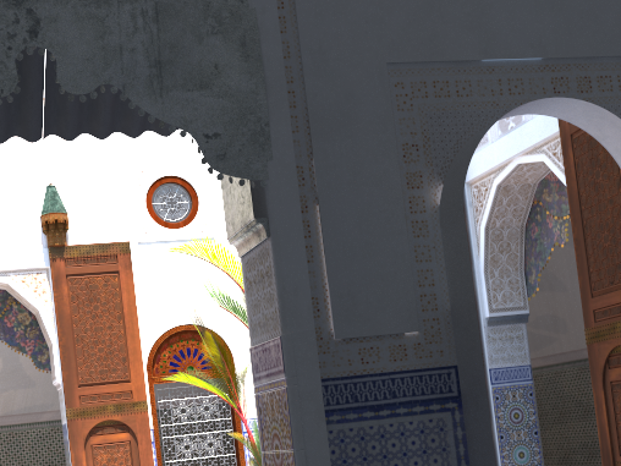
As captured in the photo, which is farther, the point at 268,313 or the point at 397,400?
the point at 397,400

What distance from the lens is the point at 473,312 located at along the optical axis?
3.02 meters

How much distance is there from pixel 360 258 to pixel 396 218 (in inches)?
6.5

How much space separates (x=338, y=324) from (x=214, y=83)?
752 millimetres

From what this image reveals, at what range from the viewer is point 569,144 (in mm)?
5435

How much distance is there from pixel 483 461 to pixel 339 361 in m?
0.49

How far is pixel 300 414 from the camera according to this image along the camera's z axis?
8.64 ft

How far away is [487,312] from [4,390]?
4.84 m

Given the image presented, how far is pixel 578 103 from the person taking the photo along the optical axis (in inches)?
129

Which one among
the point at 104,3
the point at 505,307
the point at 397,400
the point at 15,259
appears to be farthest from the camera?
the point at 15,259

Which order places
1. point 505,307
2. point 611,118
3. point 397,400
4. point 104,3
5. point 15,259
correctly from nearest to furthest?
point 104,3
point 397,400
point 611,118
point 505,307
point 15,259

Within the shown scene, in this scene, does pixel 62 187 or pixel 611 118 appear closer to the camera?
pixel 611 118

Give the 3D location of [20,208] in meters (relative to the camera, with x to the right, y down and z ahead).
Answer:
(-2.02, -0.18, 7.40)

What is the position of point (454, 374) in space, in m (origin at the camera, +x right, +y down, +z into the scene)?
(0.41, 0.41, 3.11)

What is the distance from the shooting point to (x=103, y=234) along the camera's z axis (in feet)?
24.8

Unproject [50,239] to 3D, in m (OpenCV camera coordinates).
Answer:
(-1.79, 0.03, 7.35)

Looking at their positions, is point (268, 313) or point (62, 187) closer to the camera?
point (268, 313)

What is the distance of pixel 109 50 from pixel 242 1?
375 mm

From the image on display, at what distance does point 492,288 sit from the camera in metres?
6.42

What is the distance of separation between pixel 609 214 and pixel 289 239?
2769 mm

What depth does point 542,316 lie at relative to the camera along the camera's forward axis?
1009 centimetres

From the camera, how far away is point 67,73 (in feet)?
8.63

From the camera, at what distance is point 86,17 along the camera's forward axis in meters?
2.67
